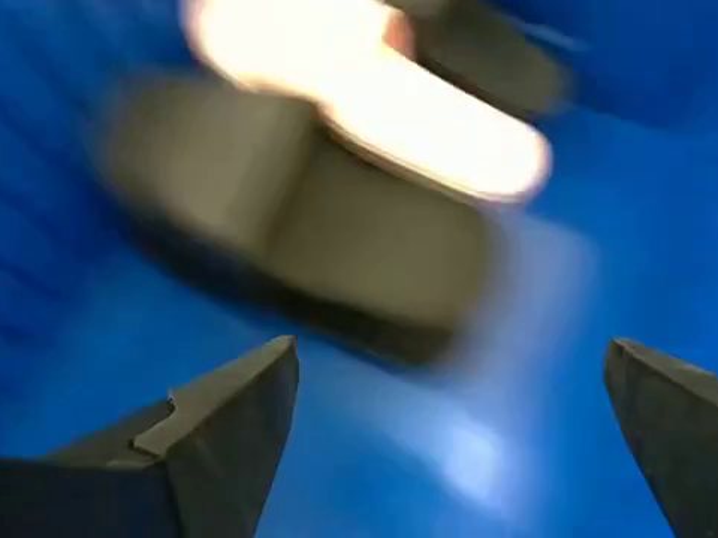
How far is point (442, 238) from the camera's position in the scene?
0.962ft

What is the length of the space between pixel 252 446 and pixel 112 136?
260 mm

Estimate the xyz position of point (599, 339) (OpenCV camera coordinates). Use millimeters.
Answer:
(156, 46, 299)

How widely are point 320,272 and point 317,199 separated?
1.83 inches

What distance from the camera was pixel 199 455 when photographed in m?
0.07

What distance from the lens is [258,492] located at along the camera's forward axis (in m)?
0.09

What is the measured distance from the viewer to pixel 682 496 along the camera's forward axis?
75 millimetres

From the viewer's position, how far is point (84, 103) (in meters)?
0.28

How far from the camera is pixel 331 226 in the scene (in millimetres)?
289

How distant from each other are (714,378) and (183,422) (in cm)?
8.5

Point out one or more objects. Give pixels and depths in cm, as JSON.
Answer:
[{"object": "black slide", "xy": [316, 224], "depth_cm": 28.9}]

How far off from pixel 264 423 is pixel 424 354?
0.21 meters

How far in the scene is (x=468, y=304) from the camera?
27.8cm

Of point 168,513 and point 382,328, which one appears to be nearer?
point 168,513

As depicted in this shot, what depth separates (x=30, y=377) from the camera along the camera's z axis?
0.30 metres

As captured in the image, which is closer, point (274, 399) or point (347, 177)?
point (274, 399)

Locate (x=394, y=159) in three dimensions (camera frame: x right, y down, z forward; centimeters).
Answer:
(2.2, -6.9, 30.3)

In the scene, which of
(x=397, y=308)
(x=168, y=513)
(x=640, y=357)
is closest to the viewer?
(x=168, y=513)
